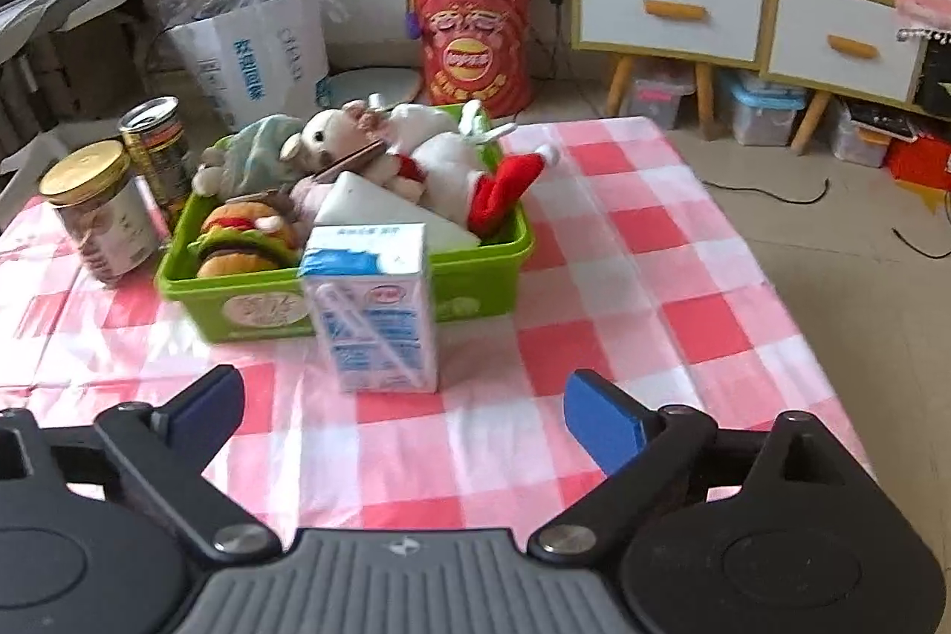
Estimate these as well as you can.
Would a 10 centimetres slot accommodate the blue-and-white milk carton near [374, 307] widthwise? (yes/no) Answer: Yes
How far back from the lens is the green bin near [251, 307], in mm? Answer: Around 363 millimetres
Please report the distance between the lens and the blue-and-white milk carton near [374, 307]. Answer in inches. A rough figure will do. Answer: Around 11 inches
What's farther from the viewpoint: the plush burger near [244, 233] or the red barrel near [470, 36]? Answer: The red barrel
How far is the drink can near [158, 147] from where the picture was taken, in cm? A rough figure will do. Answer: Around 42 centimetres
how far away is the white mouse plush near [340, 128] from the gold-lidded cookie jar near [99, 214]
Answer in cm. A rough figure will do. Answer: Around 21 centimetres
